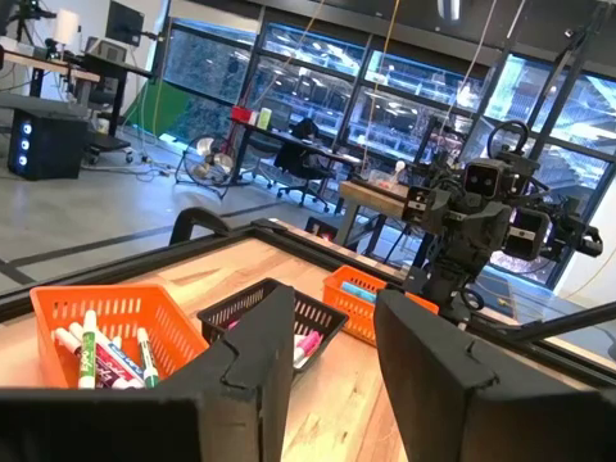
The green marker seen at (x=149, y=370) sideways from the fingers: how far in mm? left 130
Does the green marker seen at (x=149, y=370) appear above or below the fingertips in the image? below
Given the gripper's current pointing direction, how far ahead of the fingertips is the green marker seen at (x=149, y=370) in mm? 176
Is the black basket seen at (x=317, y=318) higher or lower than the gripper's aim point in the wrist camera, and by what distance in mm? down 206
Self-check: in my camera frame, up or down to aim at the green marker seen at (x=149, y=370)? down
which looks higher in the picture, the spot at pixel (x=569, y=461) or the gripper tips the gripper tips
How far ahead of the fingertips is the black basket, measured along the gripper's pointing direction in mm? 333
